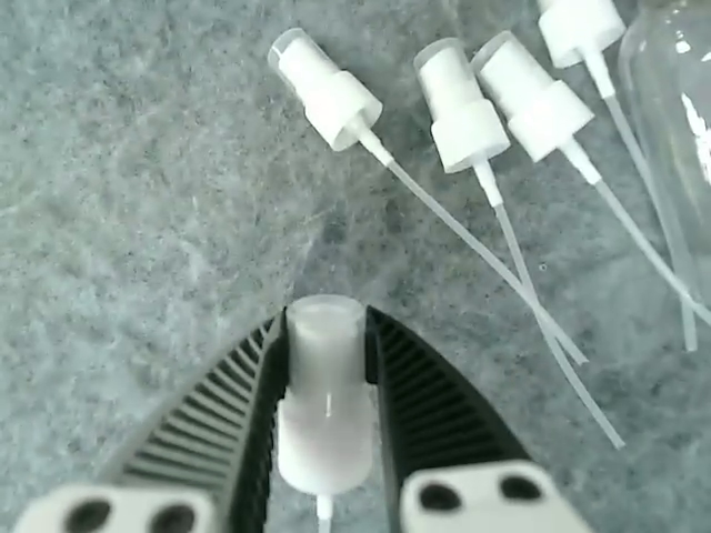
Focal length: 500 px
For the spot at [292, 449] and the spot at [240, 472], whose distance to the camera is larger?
the spot at [292, 449]
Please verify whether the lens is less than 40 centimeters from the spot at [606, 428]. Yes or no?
yes
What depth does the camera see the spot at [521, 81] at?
16.4 centimeters
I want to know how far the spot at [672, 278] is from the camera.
16.7 centimeters
